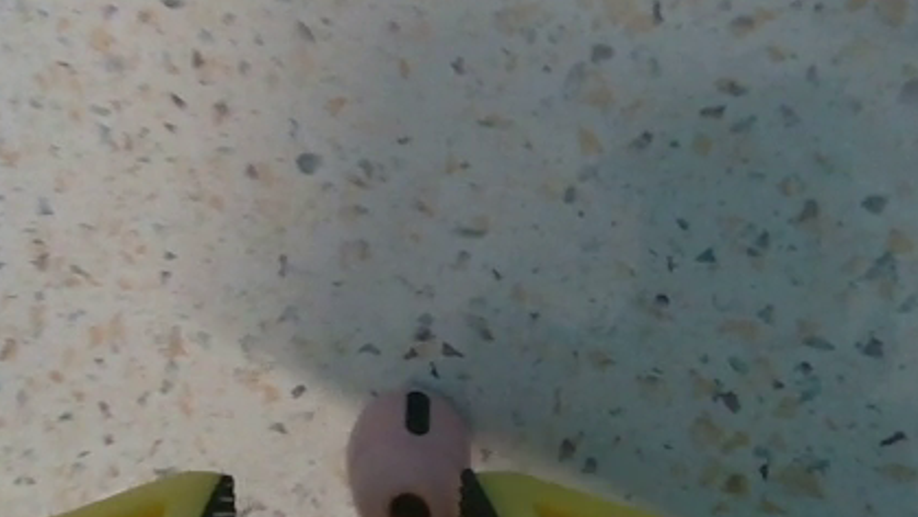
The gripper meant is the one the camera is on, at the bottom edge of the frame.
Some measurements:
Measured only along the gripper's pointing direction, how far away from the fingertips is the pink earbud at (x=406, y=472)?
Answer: That'd be 0.8 centimeters.
